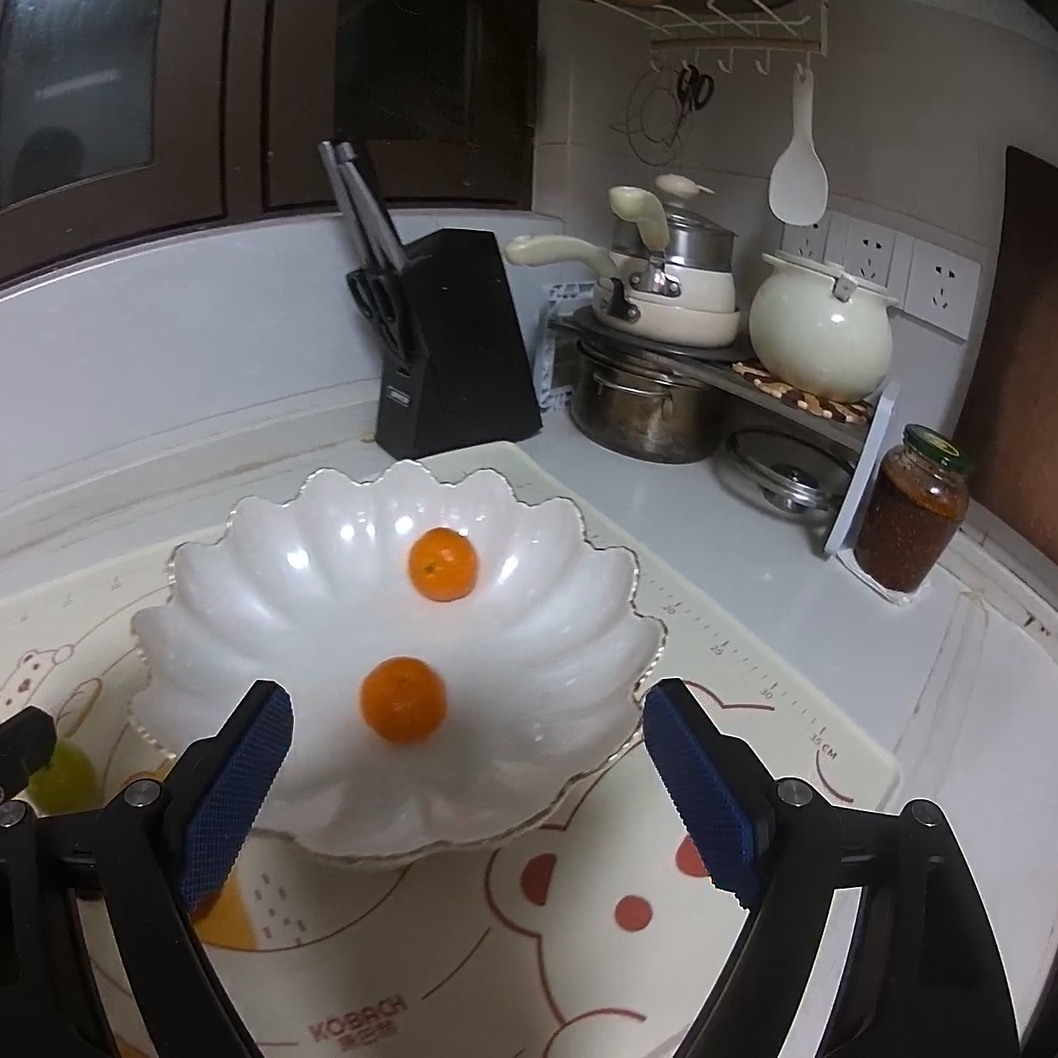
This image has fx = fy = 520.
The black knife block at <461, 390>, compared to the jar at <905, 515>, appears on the left side in the image.
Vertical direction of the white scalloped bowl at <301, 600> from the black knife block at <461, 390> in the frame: down
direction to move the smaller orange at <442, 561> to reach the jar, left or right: right
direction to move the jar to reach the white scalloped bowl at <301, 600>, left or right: left
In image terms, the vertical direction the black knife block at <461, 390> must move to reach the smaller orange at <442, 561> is down.
